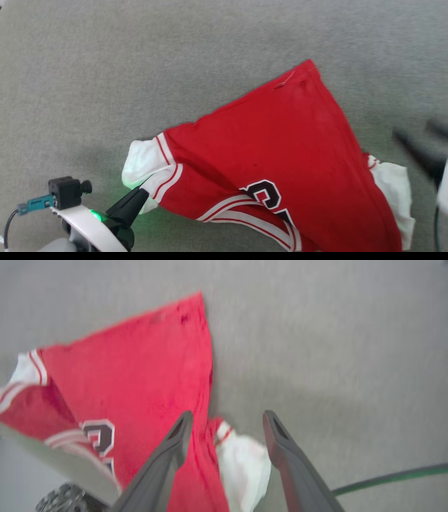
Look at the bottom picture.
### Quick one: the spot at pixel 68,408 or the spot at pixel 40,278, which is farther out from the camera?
the spot at pixel 40,278

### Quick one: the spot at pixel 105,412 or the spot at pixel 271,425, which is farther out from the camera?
the spot at pixel 105,412

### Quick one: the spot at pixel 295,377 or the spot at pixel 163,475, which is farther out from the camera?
the spot at pixel 295,377

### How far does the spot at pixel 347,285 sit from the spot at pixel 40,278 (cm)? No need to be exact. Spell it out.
sixty-two centimetres

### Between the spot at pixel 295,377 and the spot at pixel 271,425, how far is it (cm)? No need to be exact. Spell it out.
fifteen centimetres

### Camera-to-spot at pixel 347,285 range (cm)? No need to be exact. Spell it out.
twenty-five centimetres

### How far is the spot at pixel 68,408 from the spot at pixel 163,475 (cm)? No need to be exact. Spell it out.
twenty-six centimetres

